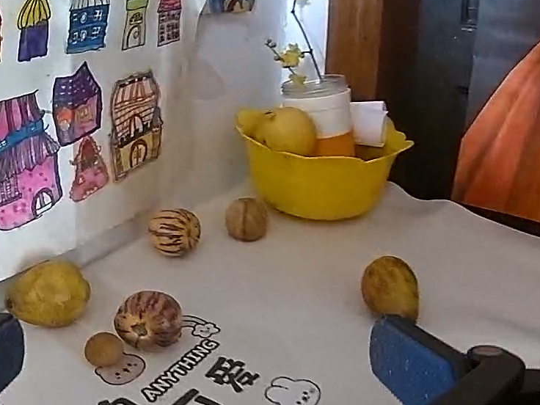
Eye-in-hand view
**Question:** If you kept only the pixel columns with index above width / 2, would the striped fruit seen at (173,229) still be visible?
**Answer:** No

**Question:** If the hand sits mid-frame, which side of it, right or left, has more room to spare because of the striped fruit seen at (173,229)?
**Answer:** Right

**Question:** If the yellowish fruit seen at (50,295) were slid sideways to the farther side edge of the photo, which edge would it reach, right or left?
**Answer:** Right

